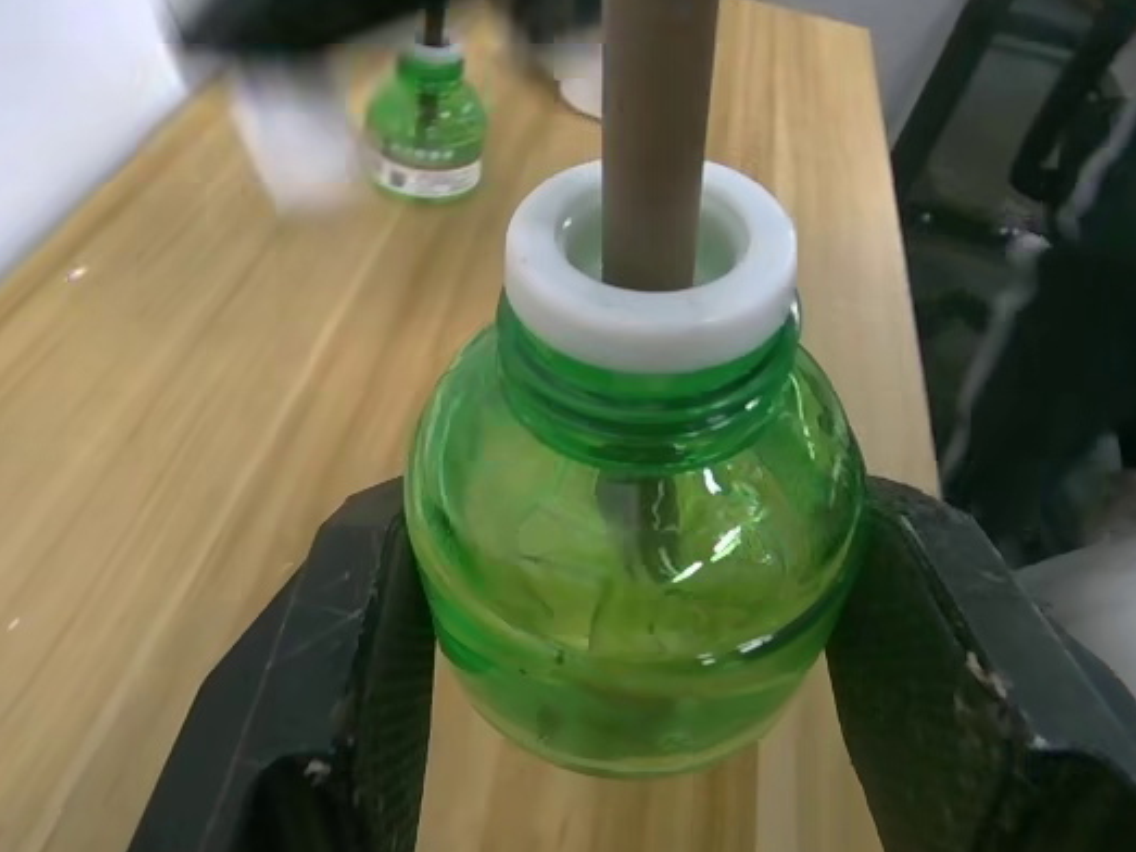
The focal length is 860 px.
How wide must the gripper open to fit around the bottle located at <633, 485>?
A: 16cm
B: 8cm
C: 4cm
C
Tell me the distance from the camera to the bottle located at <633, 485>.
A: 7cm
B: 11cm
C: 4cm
A
